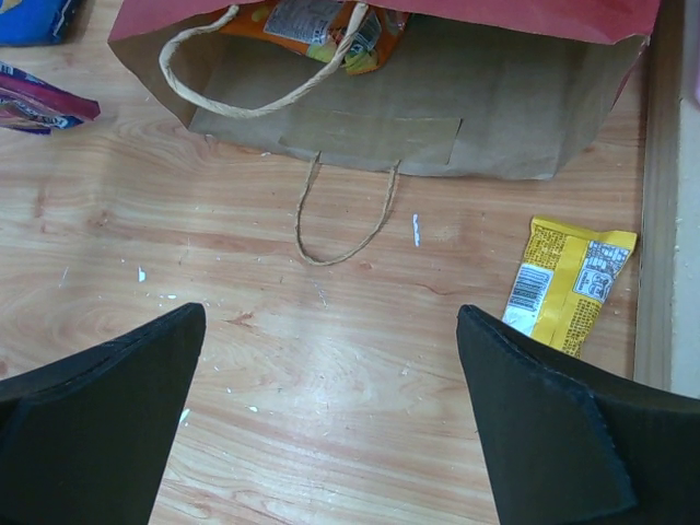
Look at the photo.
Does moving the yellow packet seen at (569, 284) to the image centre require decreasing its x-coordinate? Yes.
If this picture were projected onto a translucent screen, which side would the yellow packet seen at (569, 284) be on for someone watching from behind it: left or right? Left.
